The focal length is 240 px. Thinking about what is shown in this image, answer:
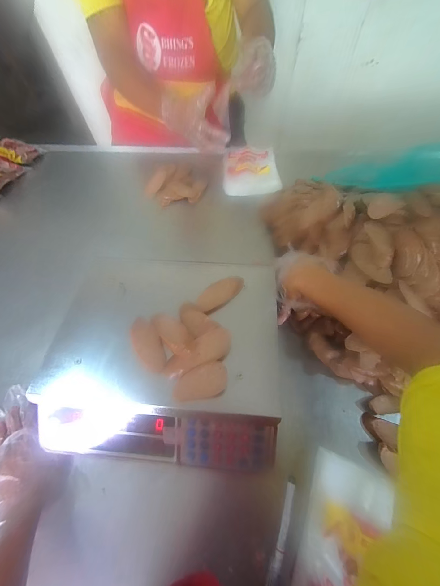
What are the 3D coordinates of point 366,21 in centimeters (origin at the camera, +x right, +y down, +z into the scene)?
(73.3, -135.6, 118.1)

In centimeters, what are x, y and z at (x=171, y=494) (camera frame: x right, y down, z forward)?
(-7.7, 32.1, 37.6)

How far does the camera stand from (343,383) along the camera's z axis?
0.43 m

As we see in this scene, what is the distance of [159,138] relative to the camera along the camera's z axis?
2.876ft

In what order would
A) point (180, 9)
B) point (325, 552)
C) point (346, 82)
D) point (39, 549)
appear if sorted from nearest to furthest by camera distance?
point (325, 552) → point (39, 549) → point (180, 9) → point (346, 82)

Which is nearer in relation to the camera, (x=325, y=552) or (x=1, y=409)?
(x=325, y=552)

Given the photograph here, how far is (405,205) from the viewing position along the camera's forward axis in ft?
1.36

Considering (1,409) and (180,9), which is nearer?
(1,409)

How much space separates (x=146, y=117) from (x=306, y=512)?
3.727 feet

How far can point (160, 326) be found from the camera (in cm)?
36.3

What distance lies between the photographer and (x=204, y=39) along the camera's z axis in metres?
0.71

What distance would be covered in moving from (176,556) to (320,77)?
206.6cm

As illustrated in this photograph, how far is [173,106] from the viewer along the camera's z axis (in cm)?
68.6

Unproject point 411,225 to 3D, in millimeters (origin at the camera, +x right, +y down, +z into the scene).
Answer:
(326, -114, 401)

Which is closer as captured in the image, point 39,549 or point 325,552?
point 325,552

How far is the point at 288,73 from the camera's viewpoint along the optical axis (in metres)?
1.41

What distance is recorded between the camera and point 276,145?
1.71m

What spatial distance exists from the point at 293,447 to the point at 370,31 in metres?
1.89

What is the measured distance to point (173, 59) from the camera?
28.55 inches

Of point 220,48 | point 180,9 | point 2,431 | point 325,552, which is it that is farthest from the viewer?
point 220,48

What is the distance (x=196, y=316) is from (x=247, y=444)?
19.7 centimetres

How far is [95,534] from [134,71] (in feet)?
3.84

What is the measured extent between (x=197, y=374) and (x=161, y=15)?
96.7 cm
